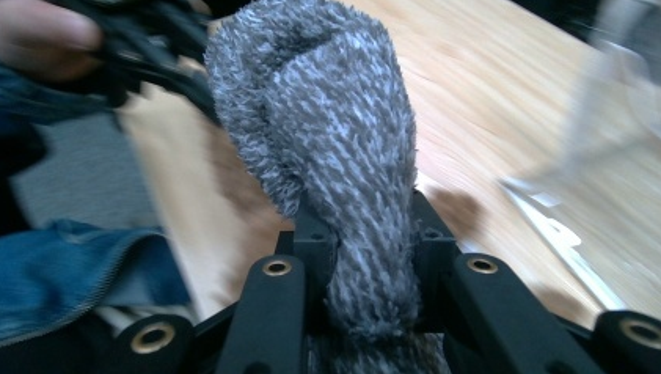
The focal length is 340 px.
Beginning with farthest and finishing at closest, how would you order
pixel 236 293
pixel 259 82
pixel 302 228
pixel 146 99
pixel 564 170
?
pixel 146 99 > pixel 564 170 > pixel 236 293 > pixel 259 82 > pixel 302 228

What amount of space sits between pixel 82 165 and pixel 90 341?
41.99 inches

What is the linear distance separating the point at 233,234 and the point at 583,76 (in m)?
0.485

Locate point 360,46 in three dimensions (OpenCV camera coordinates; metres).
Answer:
(0.008, -0.038, 0.093)

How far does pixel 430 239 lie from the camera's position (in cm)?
7.8

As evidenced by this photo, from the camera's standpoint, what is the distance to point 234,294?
0.281 meters

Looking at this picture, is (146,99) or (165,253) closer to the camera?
(165,253)

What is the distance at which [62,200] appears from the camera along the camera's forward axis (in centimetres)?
106.1

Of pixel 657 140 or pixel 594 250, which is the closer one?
pixel 594 250

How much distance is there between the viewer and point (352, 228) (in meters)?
0.080

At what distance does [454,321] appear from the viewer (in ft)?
0.233

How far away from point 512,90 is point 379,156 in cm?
42.7

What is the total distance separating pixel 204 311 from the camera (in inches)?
10.75

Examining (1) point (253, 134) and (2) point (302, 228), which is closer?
(2) point (302, 228)

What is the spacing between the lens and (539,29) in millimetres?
512

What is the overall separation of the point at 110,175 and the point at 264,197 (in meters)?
1.015

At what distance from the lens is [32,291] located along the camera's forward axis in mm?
275

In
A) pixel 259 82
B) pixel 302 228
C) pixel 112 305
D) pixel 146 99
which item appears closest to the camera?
pixel 302 228

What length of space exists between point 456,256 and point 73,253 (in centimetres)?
34.7

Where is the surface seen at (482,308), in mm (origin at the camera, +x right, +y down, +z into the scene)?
(26, 21, 59)

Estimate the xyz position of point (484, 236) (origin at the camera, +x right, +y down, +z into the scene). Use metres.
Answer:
(0.142, 0.046, 0.315)

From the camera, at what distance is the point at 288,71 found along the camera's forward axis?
3.77 inches

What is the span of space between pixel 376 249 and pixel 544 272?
11.23 inches
